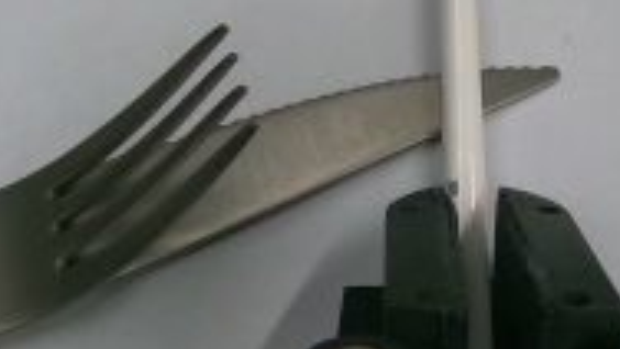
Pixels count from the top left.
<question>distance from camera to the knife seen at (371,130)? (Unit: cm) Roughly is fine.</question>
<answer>12 cm</answer>
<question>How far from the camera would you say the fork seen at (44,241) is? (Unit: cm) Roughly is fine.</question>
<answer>11 cm</answer>
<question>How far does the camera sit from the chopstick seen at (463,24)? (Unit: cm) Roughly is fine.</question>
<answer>12 cm</answer>
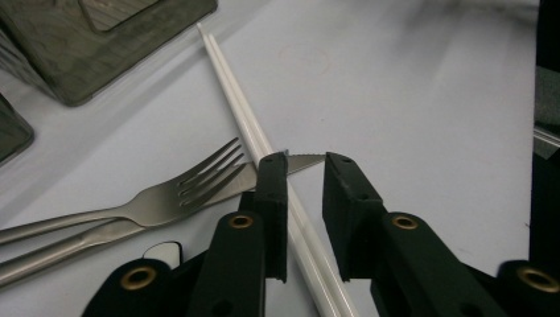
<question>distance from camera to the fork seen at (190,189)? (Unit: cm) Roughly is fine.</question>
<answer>15 cm</answer>
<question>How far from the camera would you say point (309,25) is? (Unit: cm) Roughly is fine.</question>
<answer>24 cm</answer>
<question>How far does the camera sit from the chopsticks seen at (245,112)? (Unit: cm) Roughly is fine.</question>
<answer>18 cm</answer>
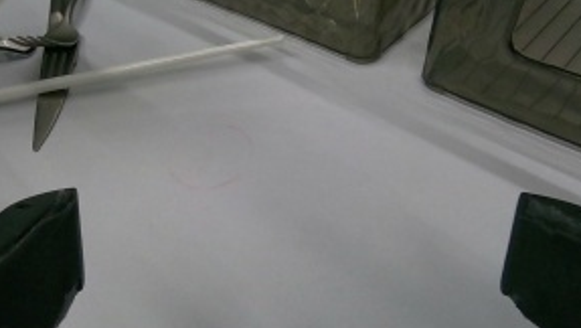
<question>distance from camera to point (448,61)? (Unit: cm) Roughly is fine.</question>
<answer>20 cm</answer>
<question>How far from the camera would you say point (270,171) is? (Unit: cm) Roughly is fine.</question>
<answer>19 cm</answer>
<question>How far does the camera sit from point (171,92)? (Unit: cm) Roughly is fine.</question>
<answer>23 cm</answer>
